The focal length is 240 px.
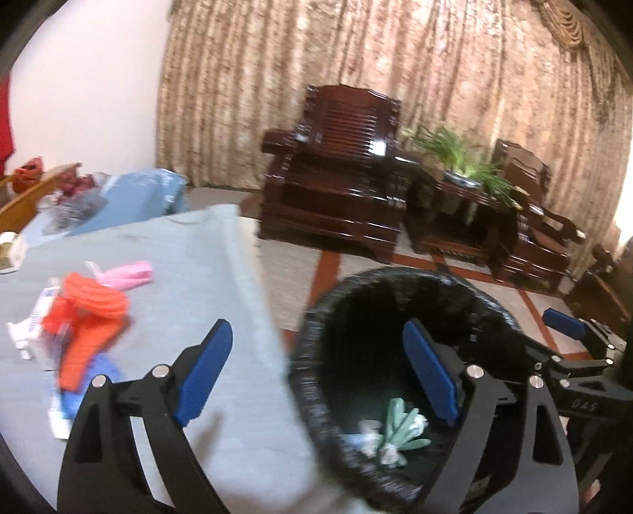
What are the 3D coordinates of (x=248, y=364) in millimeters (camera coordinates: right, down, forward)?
(-70, 103, 215)

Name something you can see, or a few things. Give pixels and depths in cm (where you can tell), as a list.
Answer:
- cloth-covered table (190, 269): 32.7 cm
- white wrapper (34, 324)
- green glove (404, 427)
- black bag (400, 277): 34.8 cm

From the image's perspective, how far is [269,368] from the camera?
21.0 cm

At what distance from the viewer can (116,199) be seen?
54.2 centimetres

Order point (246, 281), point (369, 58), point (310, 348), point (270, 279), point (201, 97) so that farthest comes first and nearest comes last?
point (201, 97), point (369, 58), point (270, 279), point (246, 281), point (310, 348)

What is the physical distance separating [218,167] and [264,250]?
49.38 inches

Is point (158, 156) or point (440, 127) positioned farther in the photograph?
point (158, 156)

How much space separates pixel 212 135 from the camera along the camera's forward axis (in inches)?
73.24

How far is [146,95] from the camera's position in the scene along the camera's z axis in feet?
4.776

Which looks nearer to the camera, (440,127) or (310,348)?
(310,348)

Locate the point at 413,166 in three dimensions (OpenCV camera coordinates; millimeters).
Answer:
(461, -455, 1070)

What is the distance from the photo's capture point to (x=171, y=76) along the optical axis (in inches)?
60.10

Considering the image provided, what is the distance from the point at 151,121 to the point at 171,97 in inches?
12.23

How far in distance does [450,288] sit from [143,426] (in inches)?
17.11

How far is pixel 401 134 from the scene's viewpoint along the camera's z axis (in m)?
1.581

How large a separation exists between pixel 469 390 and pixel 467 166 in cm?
167.9

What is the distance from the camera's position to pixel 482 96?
51.88 inches

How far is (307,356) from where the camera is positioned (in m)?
0.217
